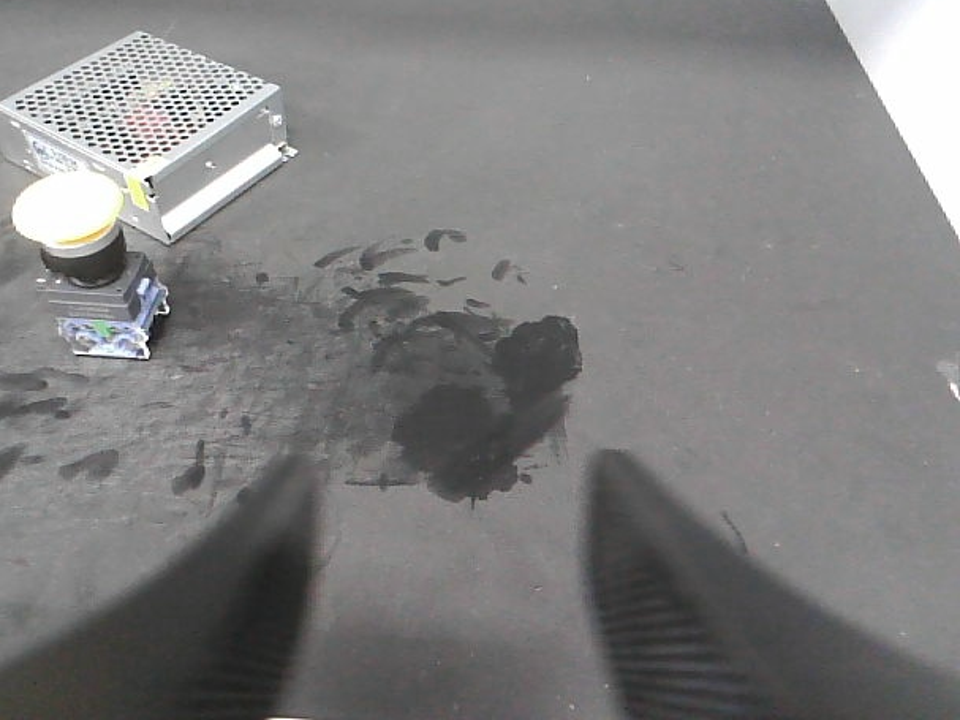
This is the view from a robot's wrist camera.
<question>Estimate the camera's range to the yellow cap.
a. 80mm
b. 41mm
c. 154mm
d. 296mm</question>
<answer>d</answer>
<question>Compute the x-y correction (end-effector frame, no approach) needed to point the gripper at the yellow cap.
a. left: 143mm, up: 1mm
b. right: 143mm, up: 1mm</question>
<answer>a</answer>
